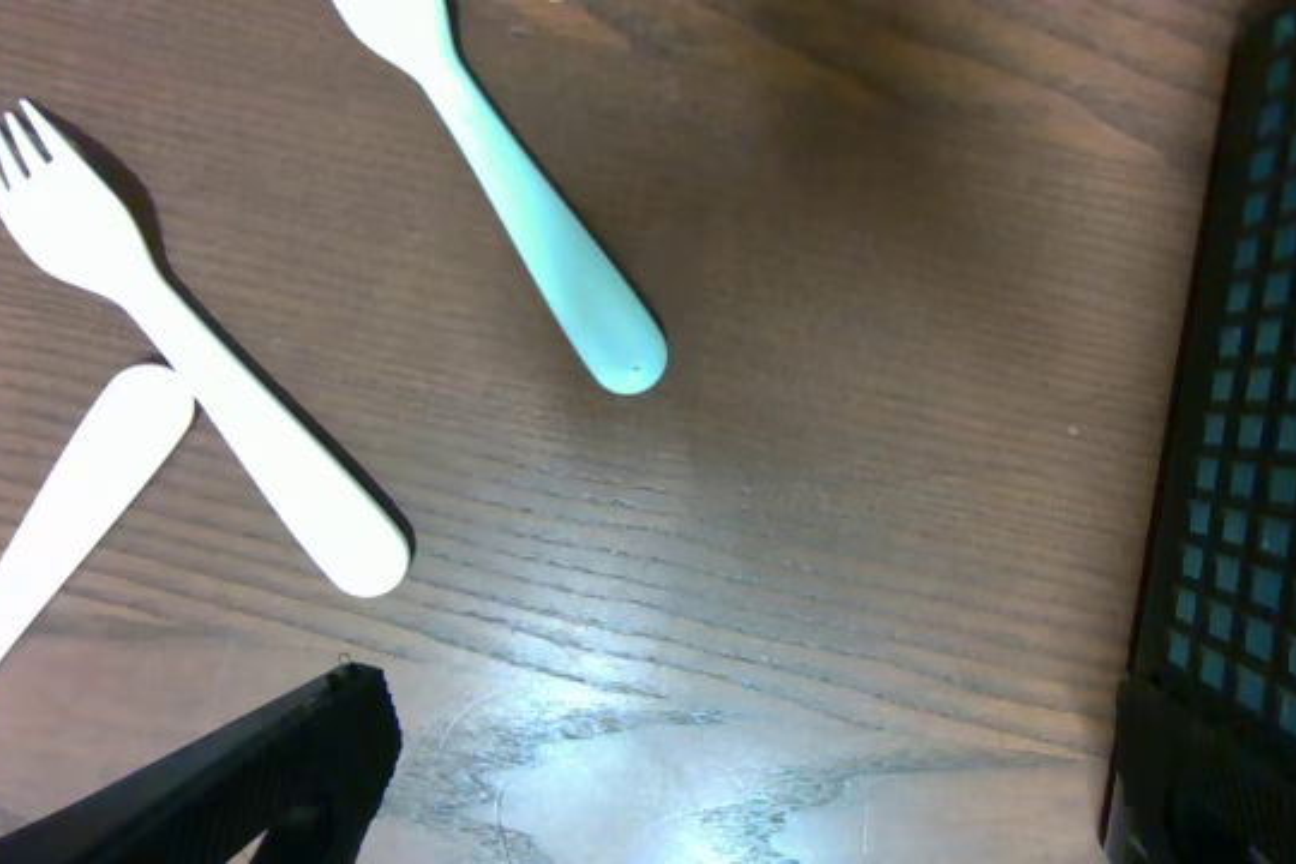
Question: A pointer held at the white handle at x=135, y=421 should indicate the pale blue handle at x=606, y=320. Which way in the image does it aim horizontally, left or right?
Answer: Right

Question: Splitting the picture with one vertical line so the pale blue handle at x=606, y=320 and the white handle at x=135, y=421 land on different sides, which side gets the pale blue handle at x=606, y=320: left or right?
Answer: Right

